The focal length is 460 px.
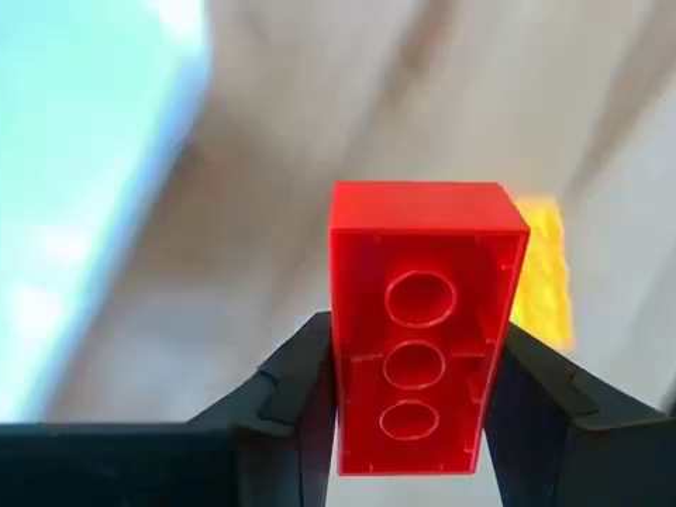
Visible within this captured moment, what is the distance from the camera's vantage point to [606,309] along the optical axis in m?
0.23

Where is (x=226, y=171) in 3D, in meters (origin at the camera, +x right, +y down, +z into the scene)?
(-0.042, -0.031, 0.178)

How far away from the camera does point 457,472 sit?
101 mm

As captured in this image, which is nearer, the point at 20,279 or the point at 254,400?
the point at 254,400

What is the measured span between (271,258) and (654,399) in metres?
0.23

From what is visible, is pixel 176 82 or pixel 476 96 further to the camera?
pixel 476 96

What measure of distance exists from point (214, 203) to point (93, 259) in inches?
1.88

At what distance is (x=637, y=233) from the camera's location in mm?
224

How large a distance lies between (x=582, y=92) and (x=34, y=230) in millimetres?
231

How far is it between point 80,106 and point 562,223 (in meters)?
0.20

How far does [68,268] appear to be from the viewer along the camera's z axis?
17.0 cm

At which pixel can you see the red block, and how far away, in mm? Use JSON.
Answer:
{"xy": [421, 327], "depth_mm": 80}

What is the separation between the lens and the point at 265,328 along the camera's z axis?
0.633ft

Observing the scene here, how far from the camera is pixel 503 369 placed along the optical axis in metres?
0.08

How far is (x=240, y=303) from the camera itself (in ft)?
0.62

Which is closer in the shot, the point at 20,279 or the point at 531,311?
the point at 20,279

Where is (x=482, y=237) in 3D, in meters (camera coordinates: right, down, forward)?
(0.024, -0.003, 0.073)

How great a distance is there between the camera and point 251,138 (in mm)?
177
